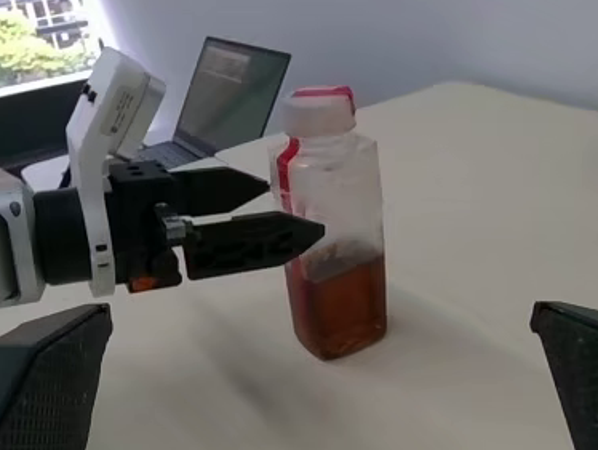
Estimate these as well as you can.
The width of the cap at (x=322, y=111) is 3.9 cm.
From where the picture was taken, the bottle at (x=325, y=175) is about 34.3 cm away.
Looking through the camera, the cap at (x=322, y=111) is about 34.2 cm away.
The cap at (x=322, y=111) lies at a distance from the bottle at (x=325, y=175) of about 3.5 cm.
